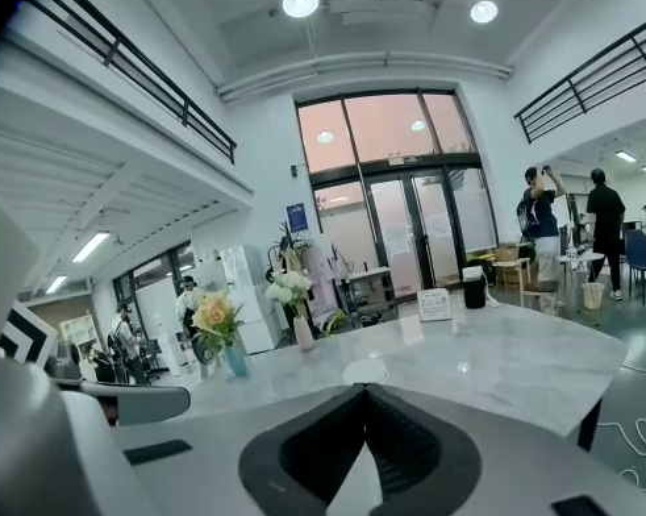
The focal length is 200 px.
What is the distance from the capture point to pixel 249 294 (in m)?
2.943

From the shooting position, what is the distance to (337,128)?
12.223 ft

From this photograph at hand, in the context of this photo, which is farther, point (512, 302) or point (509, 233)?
point (509, 233)

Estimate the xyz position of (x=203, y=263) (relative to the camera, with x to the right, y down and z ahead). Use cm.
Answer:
(-196.3, 5.3, 314.9)

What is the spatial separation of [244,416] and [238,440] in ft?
0.283

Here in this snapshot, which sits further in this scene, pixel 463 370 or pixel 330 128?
pixel 330 128

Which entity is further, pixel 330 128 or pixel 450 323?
pixel 330 128

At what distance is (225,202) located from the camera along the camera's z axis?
309.7 cm

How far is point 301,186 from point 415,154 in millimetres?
2278

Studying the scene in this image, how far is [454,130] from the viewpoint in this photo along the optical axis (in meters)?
3.444

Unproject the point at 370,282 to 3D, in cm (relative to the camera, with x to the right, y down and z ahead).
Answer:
(82.7, 42.2, 339.9)

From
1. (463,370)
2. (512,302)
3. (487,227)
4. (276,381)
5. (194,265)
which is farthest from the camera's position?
(194,265)

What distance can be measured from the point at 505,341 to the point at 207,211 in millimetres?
4255

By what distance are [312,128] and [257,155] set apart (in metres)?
1.211

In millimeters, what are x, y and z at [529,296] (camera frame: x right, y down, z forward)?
(2414, 382, 1535)

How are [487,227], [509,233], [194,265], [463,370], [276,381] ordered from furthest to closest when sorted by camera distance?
[194,265] > [487,227] > [509,233] > [276,381] > [463,370]

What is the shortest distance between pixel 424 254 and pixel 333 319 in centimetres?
205.7

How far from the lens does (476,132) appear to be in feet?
10.277

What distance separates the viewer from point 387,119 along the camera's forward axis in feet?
11.930

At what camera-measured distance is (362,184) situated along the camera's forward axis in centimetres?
358.4

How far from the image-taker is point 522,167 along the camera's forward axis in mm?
2818

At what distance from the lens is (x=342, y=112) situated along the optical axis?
12.265 ft

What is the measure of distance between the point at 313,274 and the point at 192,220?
257.1 centimetres
